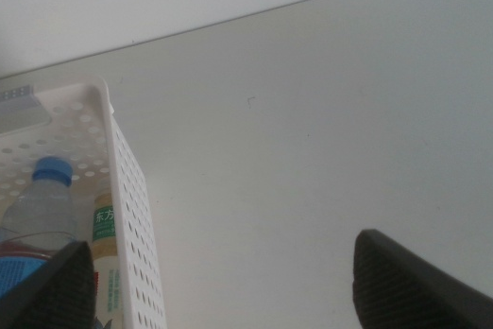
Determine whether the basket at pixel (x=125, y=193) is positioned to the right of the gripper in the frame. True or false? False
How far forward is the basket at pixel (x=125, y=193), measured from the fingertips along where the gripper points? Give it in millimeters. Approx. 158 mm
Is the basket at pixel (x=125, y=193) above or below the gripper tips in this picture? Above
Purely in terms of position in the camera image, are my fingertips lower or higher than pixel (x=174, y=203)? Lower
